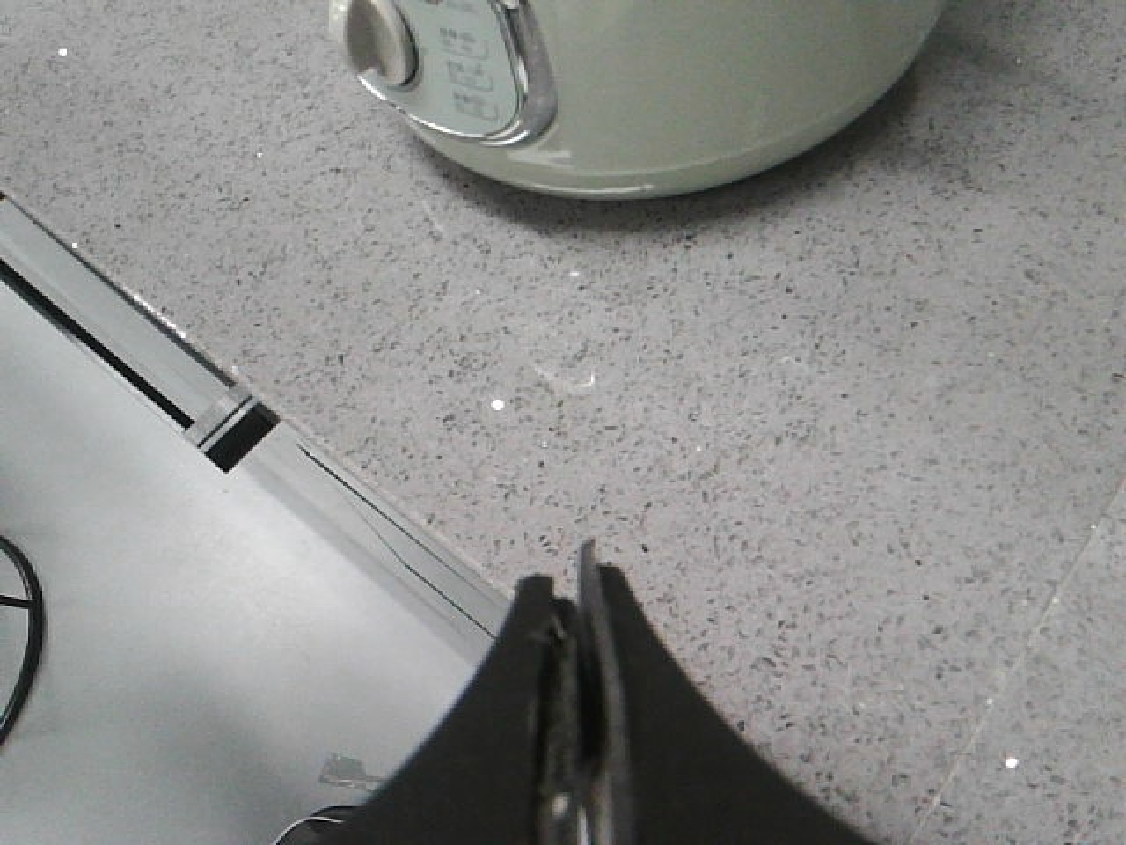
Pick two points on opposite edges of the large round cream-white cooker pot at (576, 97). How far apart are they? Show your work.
Real span ≈ 18.1 cm
Opposite edges: (382, 99), (875, 99)
Span in pixels = 875 − 382 = 493 px
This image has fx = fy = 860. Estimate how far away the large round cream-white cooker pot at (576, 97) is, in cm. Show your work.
Distance from the camera = focal length × real span ÷ span in pixels = 860 × 18.1 ÷ 493 = 31.6 cm
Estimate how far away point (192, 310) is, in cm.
35.6
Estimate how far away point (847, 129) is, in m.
0.355
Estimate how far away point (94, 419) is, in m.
1.290
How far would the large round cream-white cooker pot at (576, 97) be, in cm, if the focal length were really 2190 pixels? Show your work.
Distance from the camera = focal length × real span ÷ span in pixels = 2190 × 18.1 ÷ 493 = 80.4 cm
